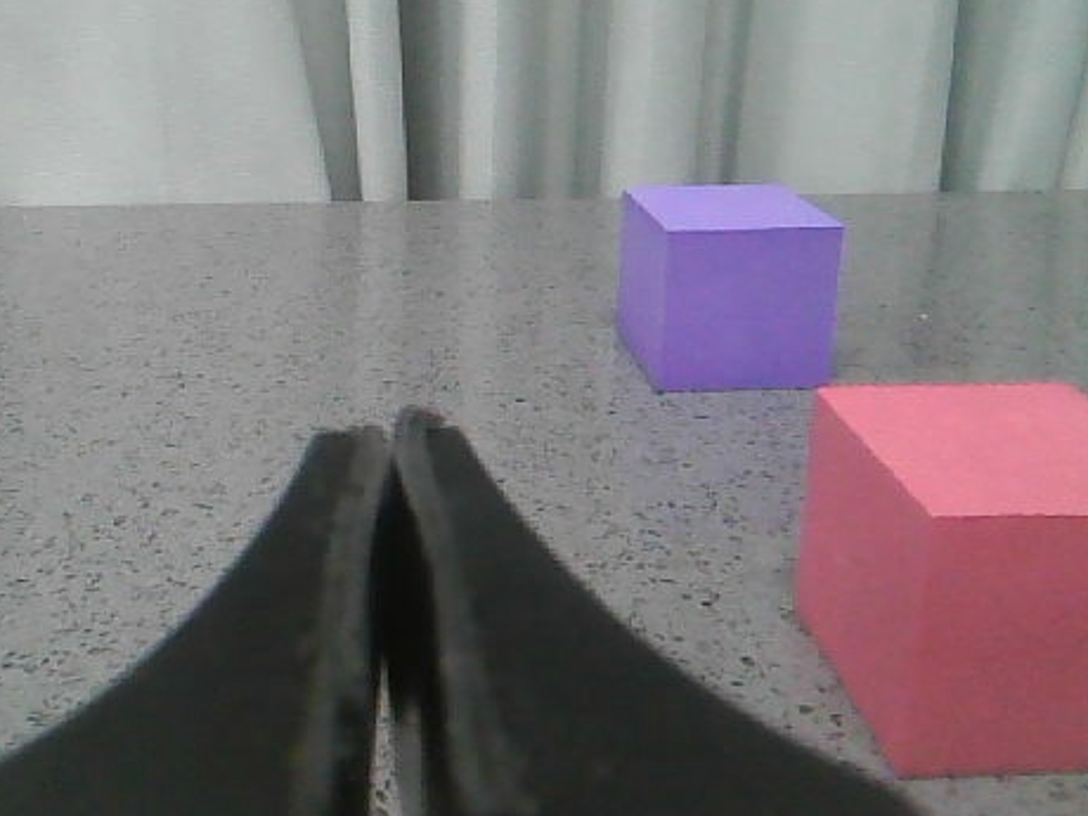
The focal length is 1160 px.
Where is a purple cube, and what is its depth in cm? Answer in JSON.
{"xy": [727, 266], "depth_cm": 39.8}
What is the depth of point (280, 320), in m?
0.487
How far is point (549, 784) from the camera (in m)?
0.061
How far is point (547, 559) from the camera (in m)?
0.090
